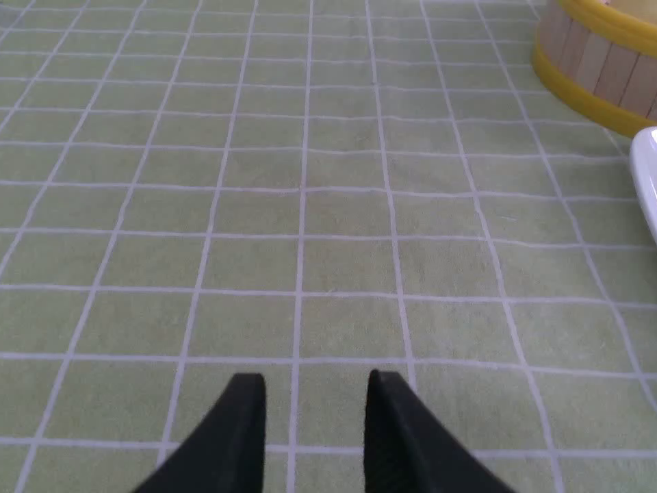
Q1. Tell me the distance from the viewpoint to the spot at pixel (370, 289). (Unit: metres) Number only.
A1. 0.294

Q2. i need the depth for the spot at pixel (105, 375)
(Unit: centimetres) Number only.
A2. 25.0

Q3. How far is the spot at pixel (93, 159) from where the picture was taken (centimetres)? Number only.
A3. 36.0

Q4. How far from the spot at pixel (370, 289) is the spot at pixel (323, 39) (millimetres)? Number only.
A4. 267

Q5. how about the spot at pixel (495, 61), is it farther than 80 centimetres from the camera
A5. Nope

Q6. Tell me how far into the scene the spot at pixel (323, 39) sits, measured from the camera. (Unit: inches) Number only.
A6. 19.2

